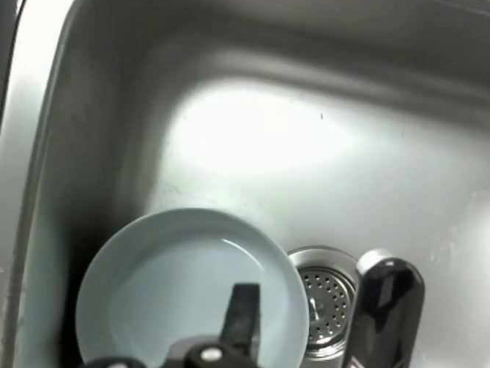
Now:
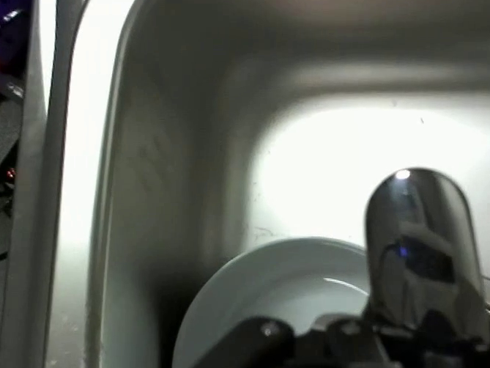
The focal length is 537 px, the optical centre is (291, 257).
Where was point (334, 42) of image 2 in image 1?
[257, 32]
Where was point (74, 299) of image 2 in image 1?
[2, 246]
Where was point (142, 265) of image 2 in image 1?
[62, 215]
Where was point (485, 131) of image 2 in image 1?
[369, 136]
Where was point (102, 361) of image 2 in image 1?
[23, 299]
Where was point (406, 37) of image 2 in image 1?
[319, 43]
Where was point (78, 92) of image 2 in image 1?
[21, 60]
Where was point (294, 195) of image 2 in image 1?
[202, 161]
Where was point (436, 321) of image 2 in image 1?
on the gripper
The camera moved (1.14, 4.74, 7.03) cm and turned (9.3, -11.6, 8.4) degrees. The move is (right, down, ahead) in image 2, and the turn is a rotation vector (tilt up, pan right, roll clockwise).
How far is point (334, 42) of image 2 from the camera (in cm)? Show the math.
Same point in image 1: (257, 32)
Lens distortion: small
Corrected for the turn = (257, 32) rotated by (-9.3, 11.6, -8.4) degrees = (340, 127)
Shift in y = 127 - 42 = 85 px
Pixels from centre = 127 - 257 = -130 px
Depth = (focal length · move down - pixels from centre · move ahead) / shift = (537 · 4.74 - (-130) · 7.03) / 85 = (2545.38 - (-913.9)) / 85 = 3459.28 / 85 = 40.7 cm
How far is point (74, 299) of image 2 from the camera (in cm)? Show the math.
Same point in image 1: (2, 246)
Lens distortion: small
Corrected for the turn = (2, 246) rotated by (-9.3, 11.6, -8.4) degrees = (134, 363)
Shift in y = 363 - 299 = 64 px
Pixels from centre = 363 - 257 = 106 px
Depth = (focal length · move down - pixels from centre · move ahead) / shift = (537 · 4.74 - 106 · 7.03) / 64 = (2545.38 - 745.18) / 64 = 1800.2 / 64 = 28.1 cm
